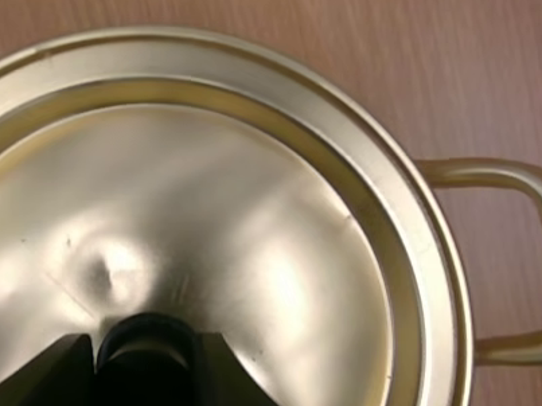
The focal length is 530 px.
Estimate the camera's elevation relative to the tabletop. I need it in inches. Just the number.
8.3

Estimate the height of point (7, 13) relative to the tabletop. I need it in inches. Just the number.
0.0

